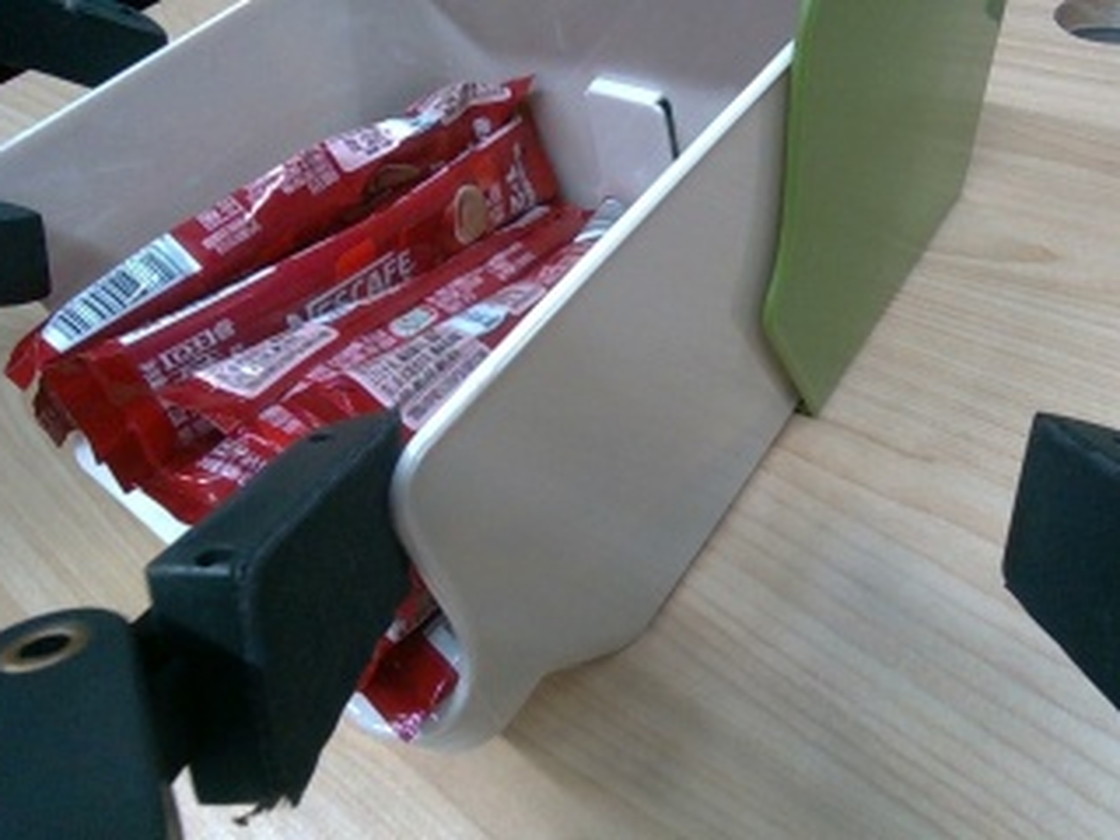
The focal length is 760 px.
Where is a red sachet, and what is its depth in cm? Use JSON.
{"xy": [351, 169], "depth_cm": 19.1}
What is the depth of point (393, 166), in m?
0.198
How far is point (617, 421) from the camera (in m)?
0.119
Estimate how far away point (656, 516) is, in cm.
16.5
